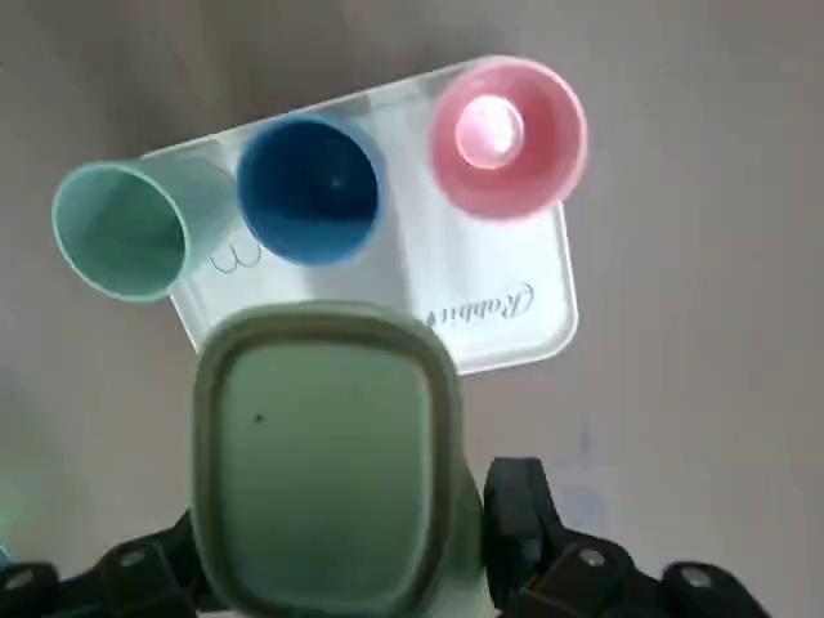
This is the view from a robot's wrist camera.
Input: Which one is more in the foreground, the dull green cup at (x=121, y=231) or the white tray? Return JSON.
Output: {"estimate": "dull green cup"}
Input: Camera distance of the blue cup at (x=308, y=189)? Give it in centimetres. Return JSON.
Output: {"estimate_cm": 34.3}
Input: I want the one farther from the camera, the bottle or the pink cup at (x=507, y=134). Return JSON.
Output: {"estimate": "pink cup"}
